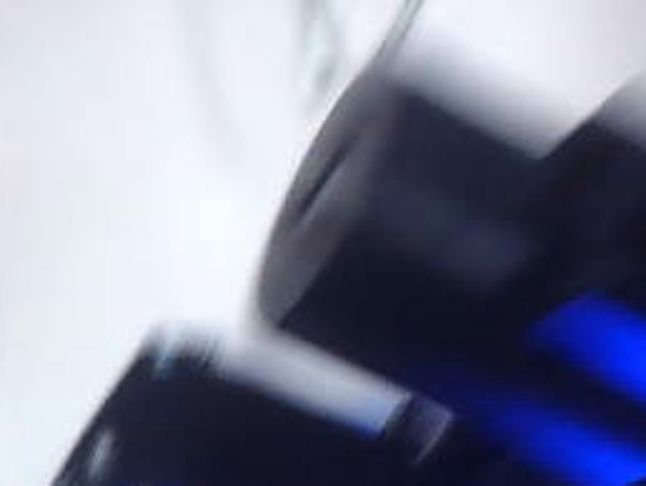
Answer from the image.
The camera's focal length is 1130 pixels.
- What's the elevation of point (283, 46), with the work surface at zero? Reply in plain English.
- Measured up from the work surface, point (283, 46) is at 0 cm.
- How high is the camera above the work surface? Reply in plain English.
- The lens's height over the work surface is 43 cm.
